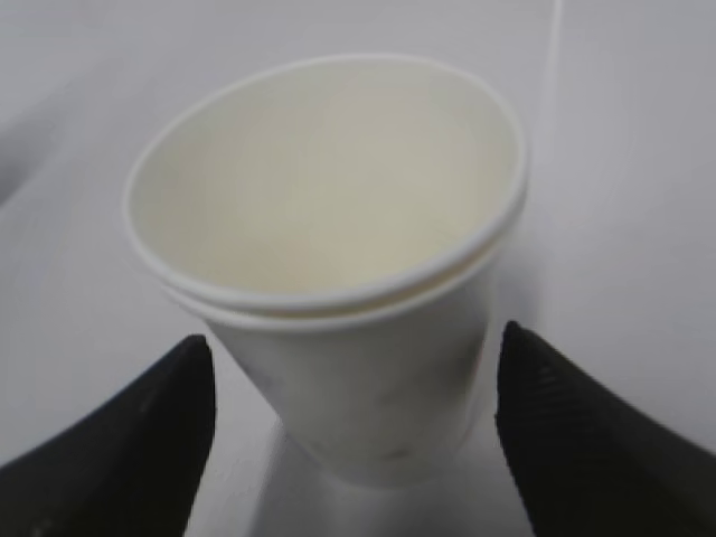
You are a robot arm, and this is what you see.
1. Which is closer to where the photo was taken from, the spot at pixel 651,114 or the spot at pixel 577,217?
The spot at pixel 577,217
2. Straight-line distance, the spot at pixel 658,147 to the spot at pixel 651,114 in centimetres?
2.3 centimeters
3. What is the depth value of the spot at pixel 658,147 in centimetres?
21.8 centimeters
4. Tell me the distance between the camera and the spot at pixel 311,510. Measure in centimetres.
14.1 centimeters
5. The spot at pixel 368,194 and the spot at pixel 99,503: distance in centimetres?
9.2 centimeters
6. depth from camera for the spot at pixel 368,194
Measure in centimetres.
14.0 centimeters
